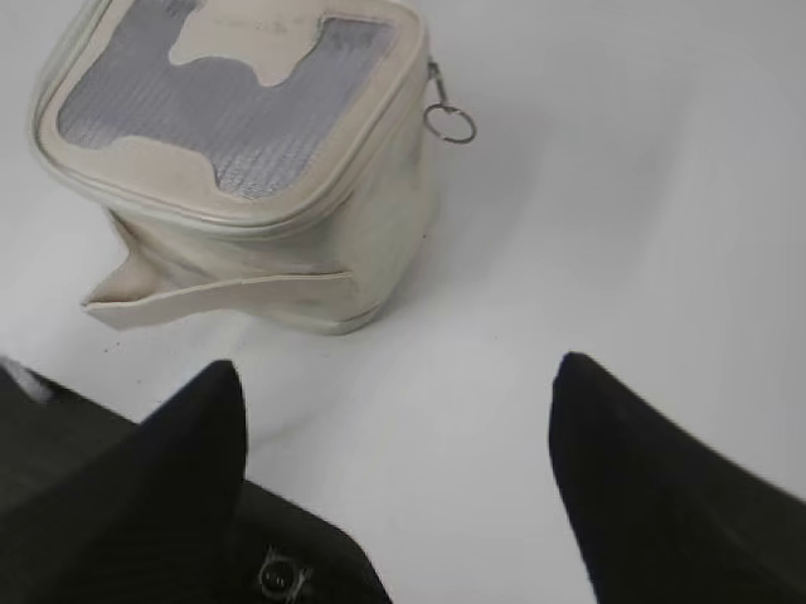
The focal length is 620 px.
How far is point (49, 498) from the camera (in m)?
0.07
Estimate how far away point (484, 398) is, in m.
0.34
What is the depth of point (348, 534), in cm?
31.8
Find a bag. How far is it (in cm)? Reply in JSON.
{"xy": [316, 240], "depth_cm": 26.3}
